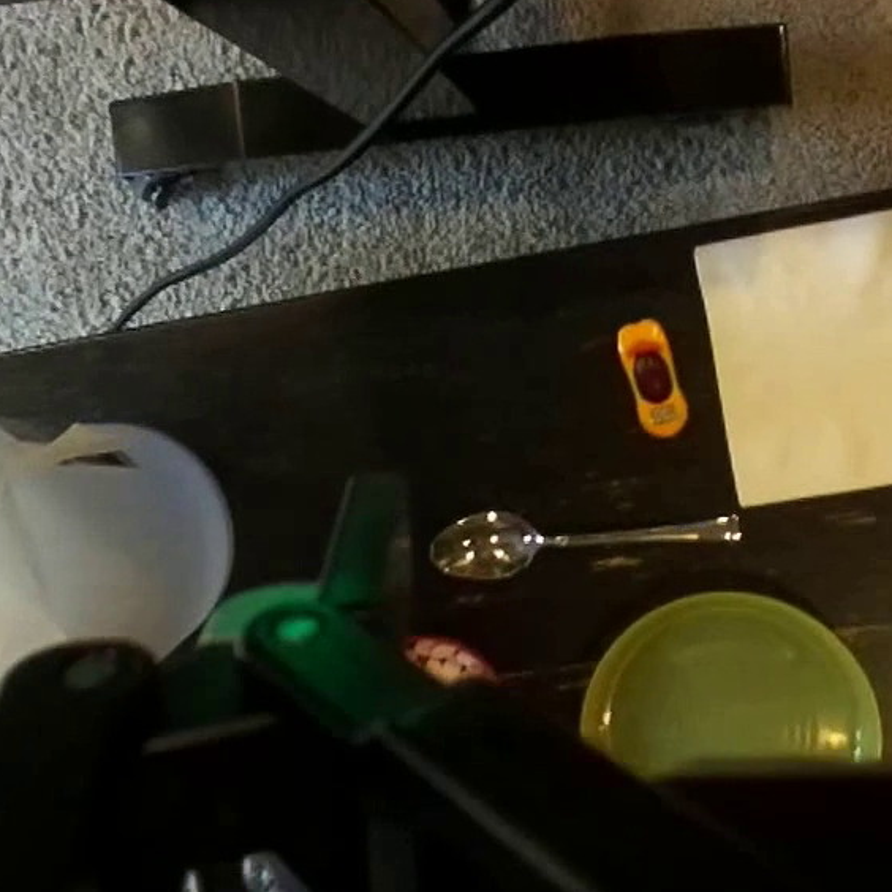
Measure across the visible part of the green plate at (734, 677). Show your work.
True size ≈ 17.3 cm
Edges: (586, 690), (863, 671)
Apparent size = √((863 − 586)² + (690 − 671)²) = 278 px
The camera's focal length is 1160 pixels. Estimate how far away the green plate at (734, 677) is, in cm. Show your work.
Distance from the camera = focal length × true size ÷ apparent size = 1160 × 17.3 ÷ 278 = 72.2 cm
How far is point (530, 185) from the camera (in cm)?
117.4
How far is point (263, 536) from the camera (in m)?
0.78
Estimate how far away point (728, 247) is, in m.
0.72
